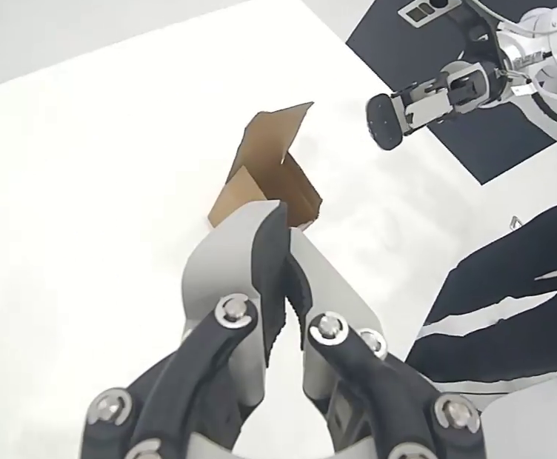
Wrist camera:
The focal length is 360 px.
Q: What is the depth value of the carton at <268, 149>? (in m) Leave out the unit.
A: 0.368
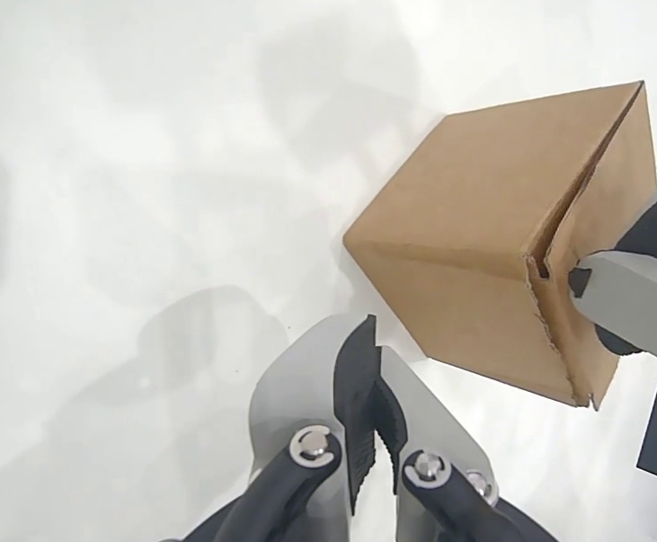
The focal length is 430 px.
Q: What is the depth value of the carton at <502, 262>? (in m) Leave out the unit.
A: 0.120
